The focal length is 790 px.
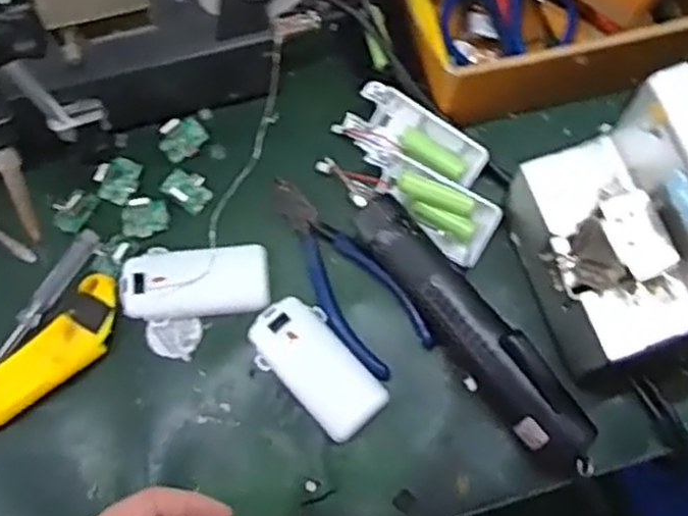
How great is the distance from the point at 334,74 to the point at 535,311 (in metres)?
0.21

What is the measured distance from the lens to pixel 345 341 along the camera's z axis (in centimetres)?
50.4

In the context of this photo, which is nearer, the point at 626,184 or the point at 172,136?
the point at 626,184

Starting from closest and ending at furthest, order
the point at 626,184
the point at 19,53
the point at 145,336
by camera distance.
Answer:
the point at 19,53 → the point at 626,184 → the point at 145,336

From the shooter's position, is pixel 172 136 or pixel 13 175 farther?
pixel 172 136

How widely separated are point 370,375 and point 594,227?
163 mm

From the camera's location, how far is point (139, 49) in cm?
49.5

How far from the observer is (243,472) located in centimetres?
48.7

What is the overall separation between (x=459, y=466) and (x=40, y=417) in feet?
0.86

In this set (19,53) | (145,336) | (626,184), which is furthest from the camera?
(145,336)

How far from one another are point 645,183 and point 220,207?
10.35 inches

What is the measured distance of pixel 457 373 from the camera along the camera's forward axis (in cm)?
50.3

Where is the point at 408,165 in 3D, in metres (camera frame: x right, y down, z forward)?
(0.042, -0.061, 0.526)

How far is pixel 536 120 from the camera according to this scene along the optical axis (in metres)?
0.55

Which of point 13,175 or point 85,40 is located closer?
point 13,175

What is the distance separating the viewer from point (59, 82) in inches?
19.10

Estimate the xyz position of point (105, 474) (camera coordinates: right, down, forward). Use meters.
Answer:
(-0.148, 0.134, 0.488)

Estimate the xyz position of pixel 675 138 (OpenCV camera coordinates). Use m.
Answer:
(0.166, -0.060, 0.399)

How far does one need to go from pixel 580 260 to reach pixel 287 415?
20.0 centimetres

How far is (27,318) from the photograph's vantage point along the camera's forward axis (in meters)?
0.51

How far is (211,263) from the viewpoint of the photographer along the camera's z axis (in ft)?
1.69

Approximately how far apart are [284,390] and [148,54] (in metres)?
0.23

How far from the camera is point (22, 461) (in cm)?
48.8
